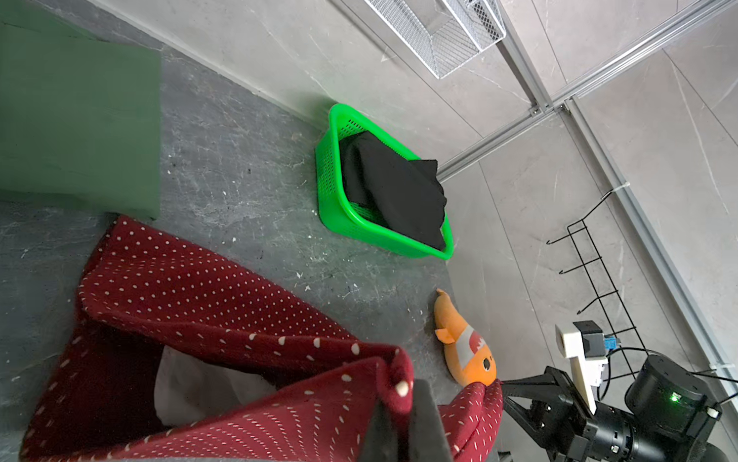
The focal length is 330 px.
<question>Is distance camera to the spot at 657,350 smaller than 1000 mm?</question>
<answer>yes</answer>
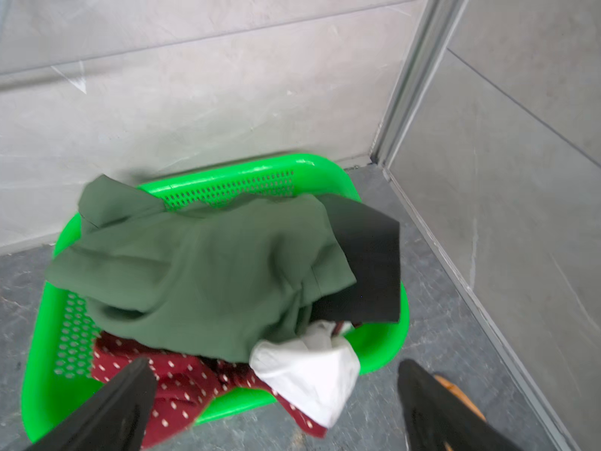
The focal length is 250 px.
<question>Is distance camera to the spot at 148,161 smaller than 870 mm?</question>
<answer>yes</answer>
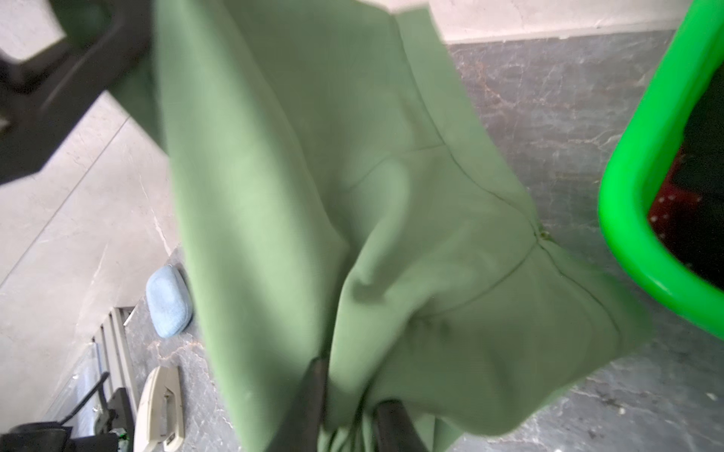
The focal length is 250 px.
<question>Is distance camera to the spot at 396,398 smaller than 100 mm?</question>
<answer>yes</answer>
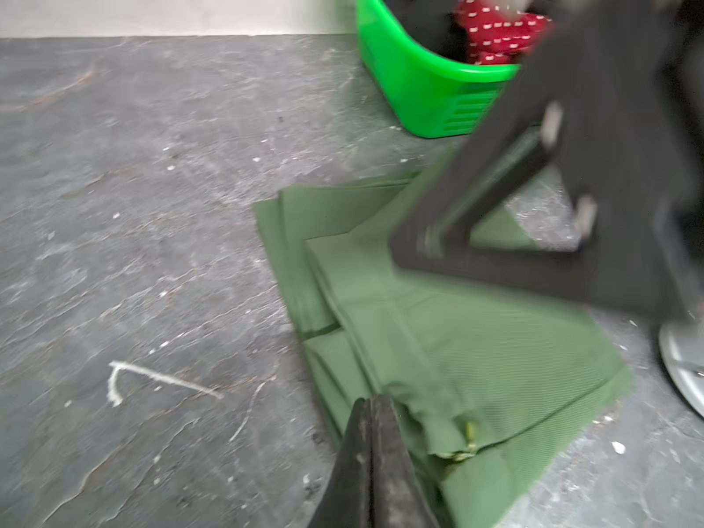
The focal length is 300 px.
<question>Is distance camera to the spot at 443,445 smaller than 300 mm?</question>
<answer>yes</answer>
